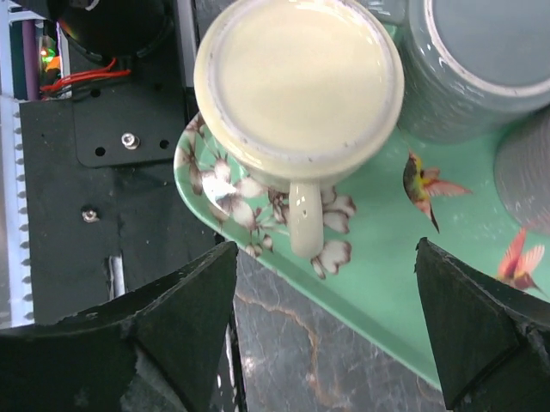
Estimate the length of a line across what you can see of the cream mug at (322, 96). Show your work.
Physical span: about 9.6 cm
Edges: (234, 157), (394, 47)
Span in the image = sqrt((394 - 234)^2 + (157 - 47)^2) = 194 px
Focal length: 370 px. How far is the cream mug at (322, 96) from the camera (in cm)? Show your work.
Depth = focal length * physical span / span in the image = 370 * 9.6 / 194 = 18.3 cm
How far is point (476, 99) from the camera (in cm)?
18.8
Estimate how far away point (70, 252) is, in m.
0.231
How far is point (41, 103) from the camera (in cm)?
24.2
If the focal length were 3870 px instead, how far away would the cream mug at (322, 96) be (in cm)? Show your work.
Depth = focal length * physical span / span in the image = 3870 * 9.6 / 194 = 191.5 cm
